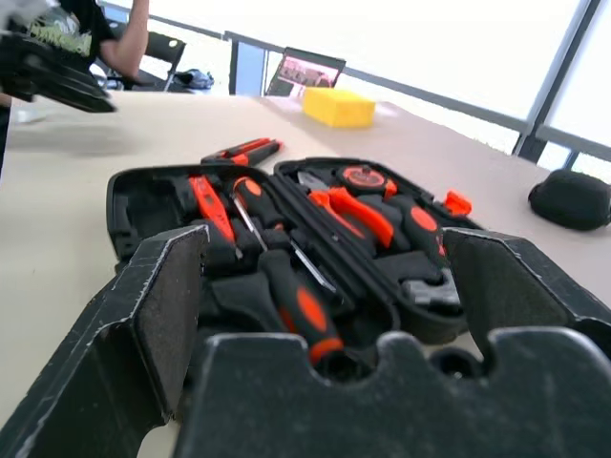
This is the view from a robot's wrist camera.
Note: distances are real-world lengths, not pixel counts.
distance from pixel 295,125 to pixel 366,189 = 31.2 cm.
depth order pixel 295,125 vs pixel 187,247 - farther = Pixel 295,125.
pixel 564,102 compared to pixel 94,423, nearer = Pixel 94,423.
